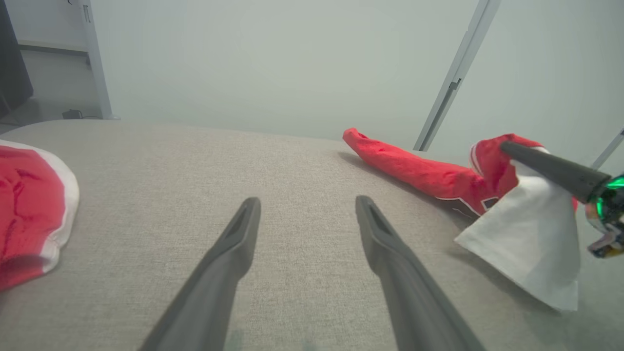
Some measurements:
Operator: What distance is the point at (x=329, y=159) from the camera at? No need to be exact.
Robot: Roughly 15 in
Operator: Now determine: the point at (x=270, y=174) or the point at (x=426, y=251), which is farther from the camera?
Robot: The point at (x=270, y=174)
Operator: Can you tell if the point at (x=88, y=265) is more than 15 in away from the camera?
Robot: No
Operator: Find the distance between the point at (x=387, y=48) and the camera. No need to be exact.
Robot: Roughly 26 in
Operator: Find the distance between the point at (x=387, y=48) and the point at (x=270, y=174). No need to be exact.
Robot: Roughly 23 in
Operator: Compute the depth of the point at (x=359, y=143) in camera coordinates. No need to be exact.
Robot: Roughly 14 in
